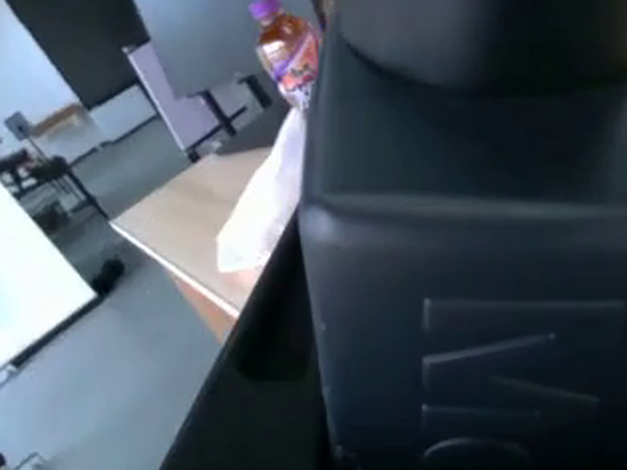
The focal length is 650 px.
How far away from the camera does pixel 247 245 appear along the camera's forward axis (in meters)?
0.710

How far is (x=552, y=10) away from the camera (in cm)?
5.4

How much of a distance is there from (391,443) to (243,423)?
17 millimetres

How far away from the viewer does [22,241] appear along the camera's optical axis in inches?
143.50

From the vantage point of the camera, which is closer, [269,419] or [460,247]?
[460,247]

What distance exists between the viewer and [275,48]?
2.306 ft

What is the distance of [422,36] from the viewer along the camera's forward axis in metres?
0.059

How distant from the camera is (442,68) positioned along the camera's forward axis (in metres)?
0.060

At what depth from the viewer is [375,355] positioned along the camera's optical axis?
2.39 inches

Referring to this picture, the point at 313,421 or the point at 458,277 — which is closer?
the point at 458,277

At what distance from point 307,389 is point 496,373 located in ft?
0.088

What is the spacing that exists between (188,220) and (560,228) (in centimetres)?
100.9

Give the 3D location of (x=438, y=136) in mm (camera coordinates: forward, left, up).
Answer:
(57, -11, 9)

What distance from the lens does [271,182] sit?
0.762 m

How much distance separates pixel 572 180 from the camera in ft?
0.169

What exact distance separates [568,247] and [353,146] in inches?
0.79

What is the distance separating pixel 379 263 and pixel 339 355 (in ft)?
0.041

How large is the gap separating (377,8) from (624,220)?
30 mm

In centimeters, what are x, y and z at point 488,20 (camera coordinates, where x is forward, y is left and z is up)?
(5.6, -1.5, 1.9)

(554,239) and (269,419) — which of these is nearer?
(554,239)

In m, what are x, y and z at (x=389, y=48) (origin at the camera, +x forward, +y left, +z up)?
(0.062, -0.007, 0.018)
